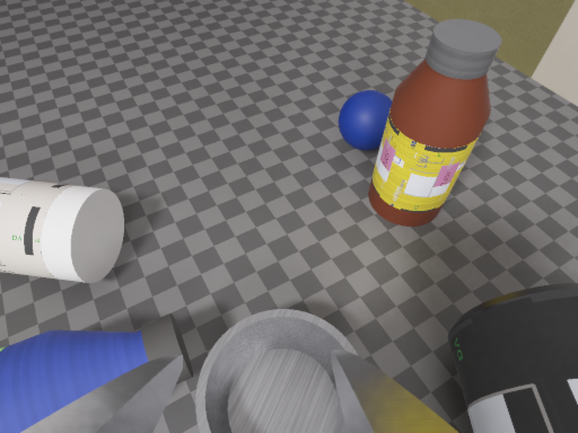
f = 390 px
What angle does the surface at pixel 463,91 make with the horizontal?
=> 63 deg
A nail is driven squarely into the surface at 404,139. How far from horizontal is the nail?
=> 1 deg
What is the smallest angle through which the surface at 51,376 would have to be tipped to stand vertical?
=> 65 deg
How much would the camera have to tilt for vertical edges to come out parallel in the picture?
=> 52 deg
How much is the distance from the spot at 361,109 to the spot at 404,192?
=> 7.0cm
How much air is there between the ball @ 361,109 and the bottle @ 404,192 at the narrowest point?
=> 1.3cm
